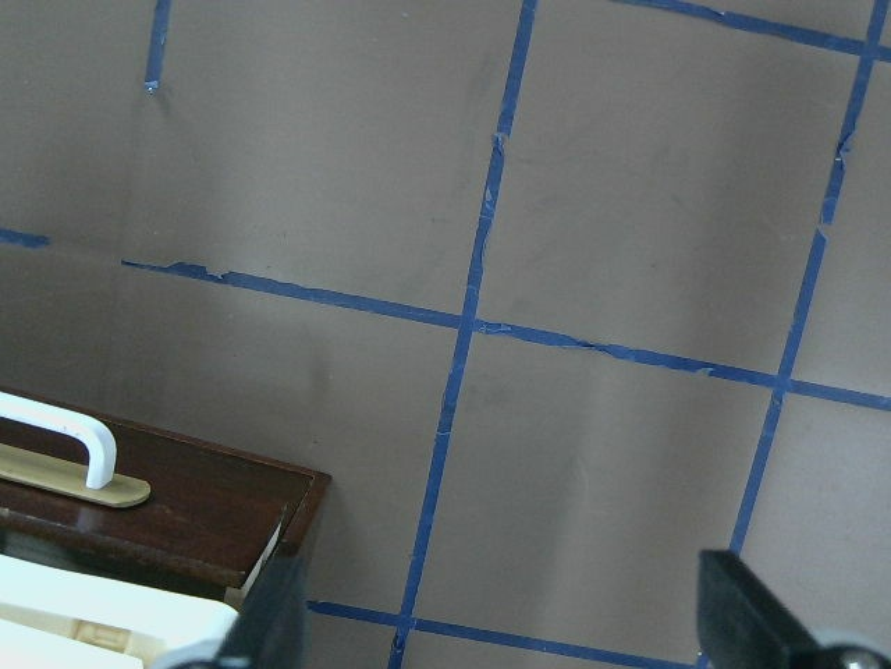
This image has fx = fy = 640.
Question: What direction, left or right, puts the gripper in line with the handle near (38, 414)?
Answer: Left.

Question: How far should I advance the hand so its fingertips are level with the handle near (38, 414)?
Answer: ~0.151 m.

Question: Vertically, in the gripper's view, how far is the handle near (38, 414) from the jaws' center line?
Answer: Up 0.006 m.

